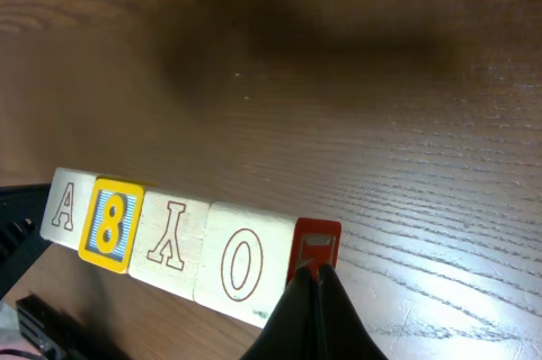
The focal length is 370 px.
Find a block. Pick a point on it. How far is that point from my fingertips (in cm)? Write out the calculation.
Where the fingertips would meet: at (303, 295), depth ≈ 9.5 cm
Block: at (174, 217), depth ≈ 12.4 cm
Ahead = object depth - fingertip depth = 12.4 - 9.5 = 2.9 cm
Right of the fingertips ≈ -4.4 cm
Down from the fingertips ≈ -1.6 cm
Total distance = √(ahead² + right² + down²) = √(2.9² + (-4.4)² + (-1.6)²) = 5.5 cm
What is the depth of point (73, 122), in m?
0.40
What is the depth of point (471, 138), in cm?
17.7
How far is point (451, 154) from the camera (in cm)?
18.3
